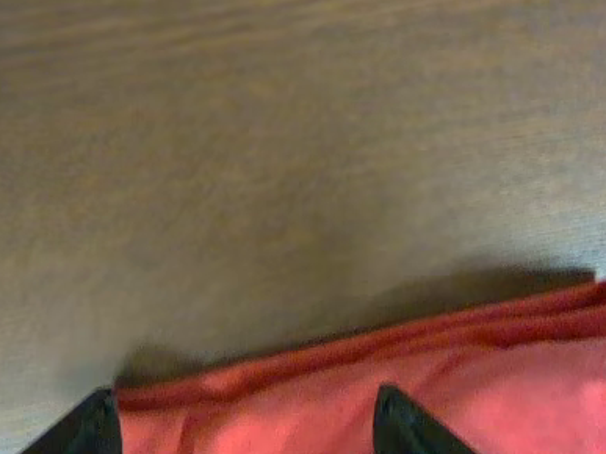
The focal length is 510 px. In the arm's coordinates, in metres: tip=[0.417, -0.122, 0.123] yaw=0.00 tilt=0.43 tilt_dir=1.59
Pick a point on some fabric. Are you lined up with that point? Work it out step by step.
Fabric: pixel (598, 412)
Spot straight below the gripper: (250, 299)
Offset right in the image ≈ 0.133 m
Offset up in the image ≈ -0.036 m
Image right, in the arm's axes = (cos(yaw), sin(yaw)) = (cos(0.00), sin(0.00)) = (1.000, 0.000)
Image up, in the arm's axes = (-sin(yaw), cos(yaw)) = (0.000, 1.000)
Move = offset right × image right + offset up × image up = 0.133 × (1.000, 0.000) + (-0.036) × (0.000, 1.000) = (0.133, -0.036) m
Goal = tip + move = (0.417, -0.122) + (0.133, -0.036) = (0.550, -0.158) m
Distance to move = √(0.133² + (-0.036)²) = 0.138 m
Lined up (within 0.02 m)? 0.138 ≥ 0.02, so no
